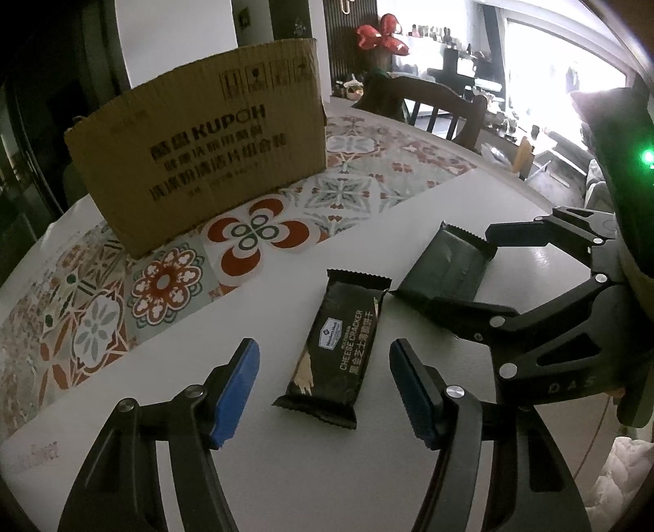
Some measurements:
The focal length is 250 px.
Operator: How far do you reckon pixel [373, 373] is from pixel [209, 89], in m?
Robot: 0.23 m
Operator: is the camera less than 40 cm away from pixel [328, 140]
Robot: Yes
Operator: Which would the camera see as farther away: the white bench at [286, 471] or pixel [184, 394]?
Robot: The white bench at [286, 471]
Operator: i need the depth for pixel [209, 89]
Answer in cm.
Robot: 14 cm
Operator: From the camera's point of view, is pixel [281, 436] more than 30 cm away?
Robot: No
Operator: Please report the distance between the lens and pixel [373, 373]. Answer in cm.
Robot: 13 cm
